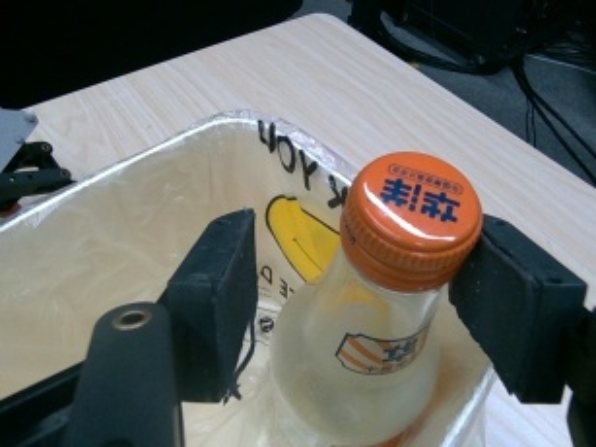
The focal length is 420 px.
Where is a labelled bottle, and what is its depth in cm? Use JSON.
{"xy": [354, 346], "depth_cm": 10.0}
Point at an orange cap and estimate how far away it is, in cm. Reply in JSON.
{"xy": [410, 214], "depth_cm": 8.0}
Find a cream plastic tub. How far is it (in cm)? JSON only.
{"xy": [8, 298], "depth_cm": 16.4}
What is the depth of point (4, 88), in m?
1.023
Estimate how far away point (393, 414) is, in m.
0.122
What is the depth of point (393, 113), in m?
0.443
